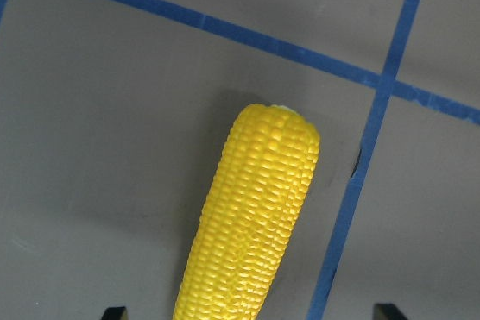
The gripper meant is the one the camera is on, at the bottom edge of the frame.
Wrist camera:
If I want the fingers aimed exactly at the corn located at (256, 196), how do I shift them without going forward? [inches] You'd go 0.3 in right and 1.6 in up.
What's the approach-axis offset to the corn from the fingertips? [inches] 1.7 in forward.
